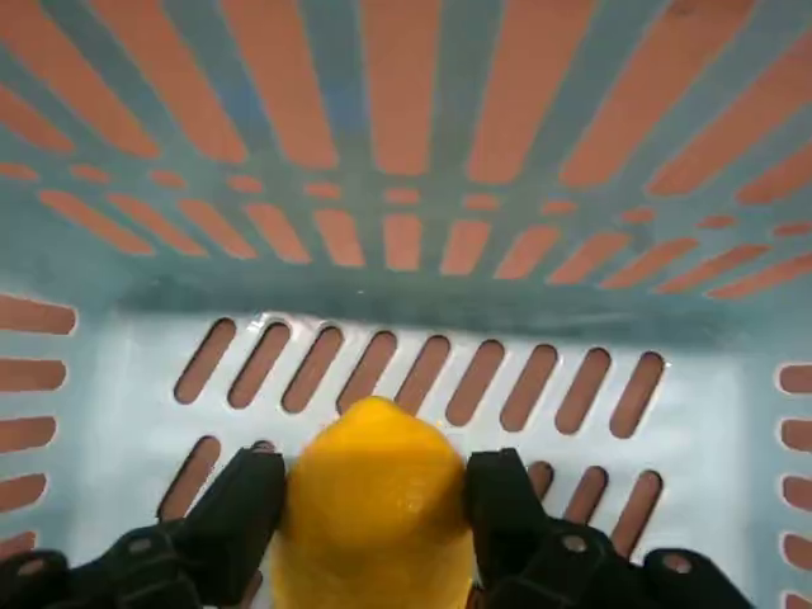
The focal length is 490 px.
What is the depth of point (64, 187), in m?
0.13
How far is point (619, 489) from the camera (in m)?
0.19
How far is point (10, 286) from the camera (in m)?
0.15
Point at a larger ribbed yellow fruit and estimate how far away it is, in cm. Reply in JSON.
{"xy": [373, 536], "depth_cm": 12.2}
